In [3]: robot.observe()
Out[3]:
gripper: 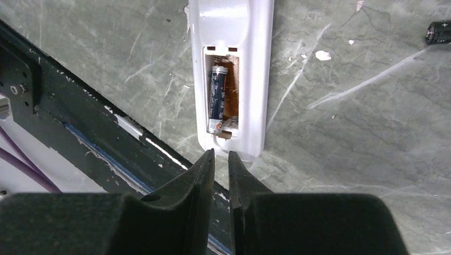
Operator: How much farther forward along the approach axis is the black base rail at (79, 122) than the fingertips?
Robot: 3.3 in
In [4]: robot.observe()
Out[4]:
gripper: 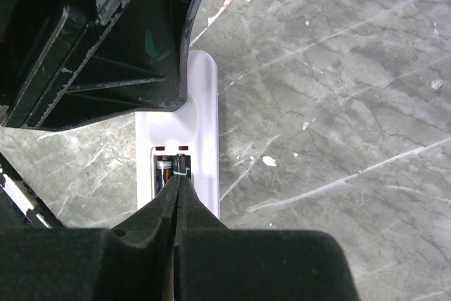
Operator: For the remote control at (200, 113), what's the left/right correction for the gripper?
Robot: right: 0.4 in
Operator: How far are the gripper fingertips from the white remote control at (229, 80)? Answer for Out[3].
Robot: 1.9 in
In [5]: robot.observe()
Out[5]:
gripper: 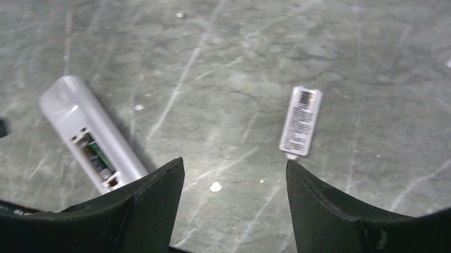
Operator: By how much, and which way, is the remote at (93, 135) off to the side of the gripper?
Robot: left: 5.2 in
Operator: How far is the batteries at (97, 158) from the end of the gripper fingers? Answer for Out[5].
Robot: 6.0 in
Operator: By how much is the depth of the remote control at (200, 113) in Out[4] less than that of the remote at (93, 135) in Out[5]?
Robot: 2.9 in
